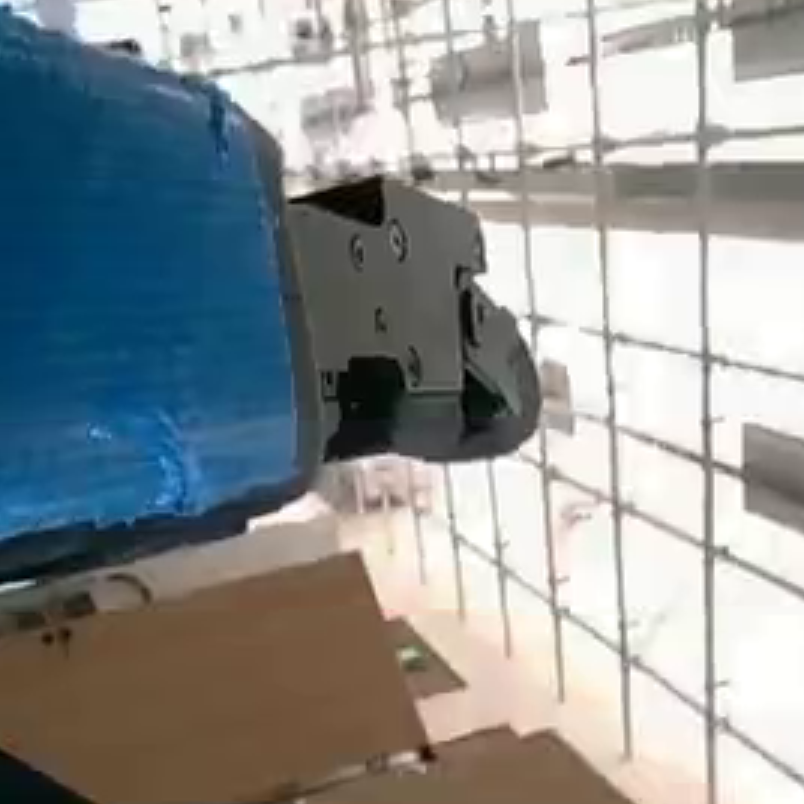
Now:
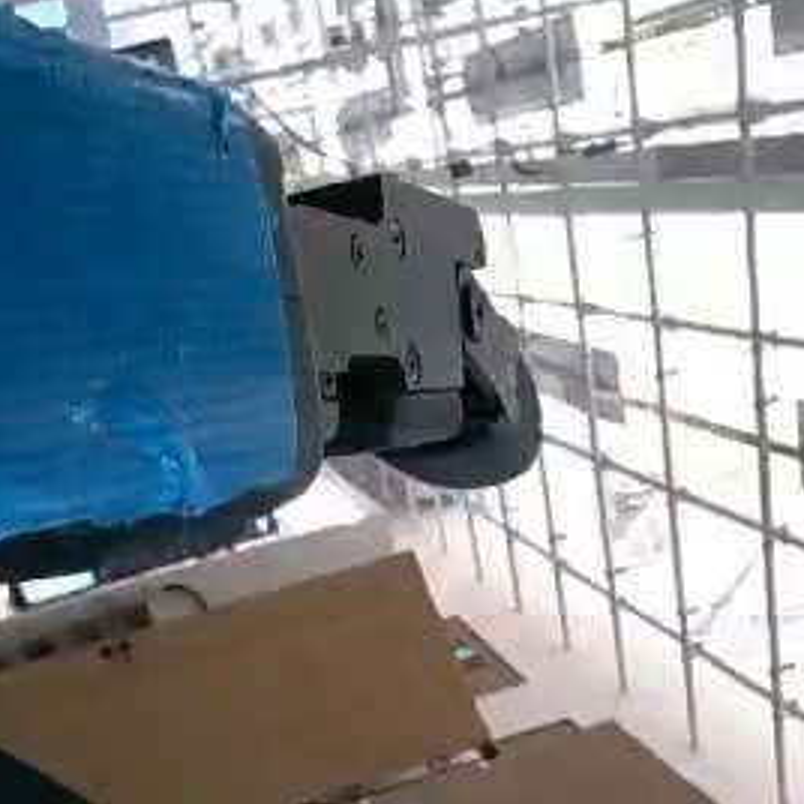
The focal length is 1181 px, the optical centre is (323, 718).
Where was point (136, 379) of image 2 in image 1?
on the gripper
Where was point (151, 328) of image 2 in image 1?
on the gripper
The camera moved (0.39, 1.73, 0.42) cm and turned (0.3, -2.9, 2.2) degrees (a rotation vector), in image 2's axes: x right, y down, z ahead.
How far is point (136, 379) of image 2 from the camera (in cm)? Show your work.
In image 1: it moves with the camera, so can't triangulate
Estimated depth ≈ 6.4 cm
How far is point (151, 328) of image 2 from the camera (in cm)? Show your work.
In image 1: it moves with the camera, so can't triangulate
Estimated depth ≈ 6.5 cm
